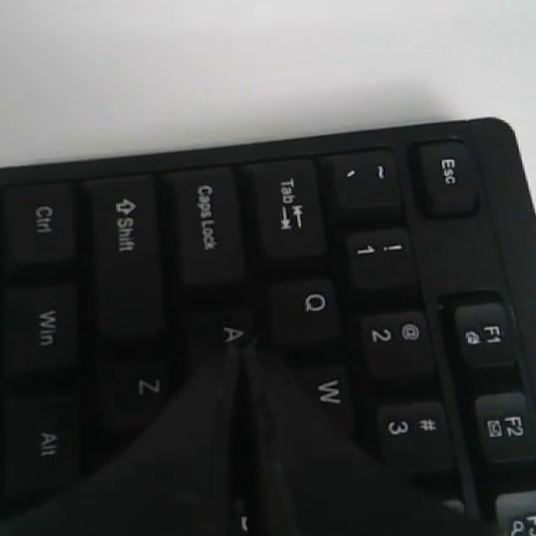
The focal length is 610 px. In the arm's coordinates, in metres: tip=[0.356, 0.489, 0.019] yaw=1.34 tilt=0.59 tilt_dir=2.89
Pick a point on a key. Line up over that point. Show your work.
Key: at (128, 272)
Spot straight below the gripper: (235, 413)
Offset right in the image ≈ -0.026 m
Offset up in the image ≈ 0.030 m
Image right, in the arm's axes = (cos(yaw), sin(yaw)) = (cos(1.34), sin(1.34)) = (0.229, 0.973)
Image up, in the arm's axes = (-sin(yaw), cos(yaw)) = (-0.973, 0.229)
Move = offset right · image right + offset up · image up = -0.026 · (0.229, 0.973) + 0.030 · (-0.973, 0.229) = (-0.035, -0.018) m
Target = tip + move = (0.356, 0.489) + (-0.035, -0.018) = (0.321, 0.471) m
Length of the move = √((-0.035)² + (-0.018)²) = 0.039 m
Already lined up (within 0.02 m)? 0.039 ≥ 0.02, so no
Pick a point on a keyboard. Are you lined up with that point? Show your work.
Keyboard: at (378, 254)
Spot straight below the gripper: (235, 413)
Offset right in the image ≈ 0.031 m
Offset up in the image ≈ 0.035 m
Image right, in the arm's axes = (cos(yaw), sin(yaw)) = (cos(1.34), sin(1.34)) = (0.229, 0.973)
Image up, in the arm's axes = (-sin(yaw), cos(yaw)) = (-0.973, 0.229)
Move = offset right · image right + offset up · image up = 0.031 · (0.229, 0.973) + 0.035 · (-0.973, 0.229) = (-0.027, 0.038) m
Target = tip + move = (0.356, 0.489) + (-0.027, 0.038) = (0.329, 0.527) m
Length of the move = √((-0.027)² + 0.038²) = 0.047 m
Lined up (within 0.02 m)? 0.047 ≥ 0.02, so no
